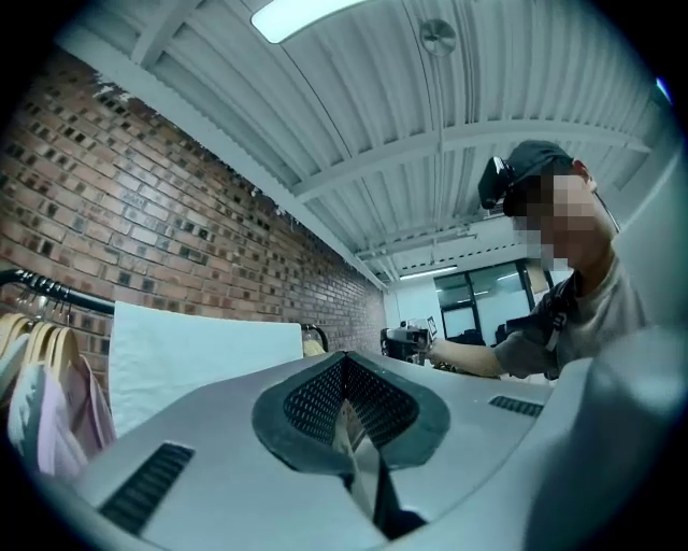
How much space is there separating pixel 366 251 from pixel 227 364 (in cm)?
246.1

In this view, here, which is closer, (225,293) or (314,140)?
(225,293)

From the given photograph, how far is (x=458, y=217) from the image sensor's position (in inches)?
83.30

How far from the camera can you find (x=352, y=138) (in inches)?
44.21

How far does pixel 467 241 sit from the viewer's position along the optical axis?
3.015 m

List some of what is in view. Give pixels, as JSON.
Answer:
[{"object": "rail", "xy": [42, 287]}, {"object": "cloth", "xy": [194, 350]}]

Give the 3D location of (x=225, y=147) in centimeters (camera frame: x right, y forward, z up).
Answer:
(-76.3, 75.0, 81.2)

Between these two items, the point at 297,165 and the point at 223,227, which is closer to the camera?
the point at 223,227

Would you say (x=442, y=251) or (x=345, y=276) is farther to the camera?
(x=442, y=251)

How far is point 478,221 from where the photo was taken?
1853mm

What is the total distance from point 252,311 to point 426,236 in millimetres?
2597

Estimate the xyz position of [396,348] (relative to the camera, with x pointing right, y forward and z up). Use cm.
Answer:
(13.8, 39.7, -19.7)

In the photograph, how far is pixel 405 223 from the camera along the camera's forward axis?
231.3cm

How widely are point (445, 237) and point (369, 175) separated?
1661 mm

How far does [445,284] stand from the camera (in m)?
3.749

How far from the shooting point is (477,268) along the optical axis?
3.539 meters

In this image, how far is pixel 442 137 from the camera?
87.2 centimetres

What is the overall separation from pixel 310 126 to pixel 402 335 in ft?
4.929
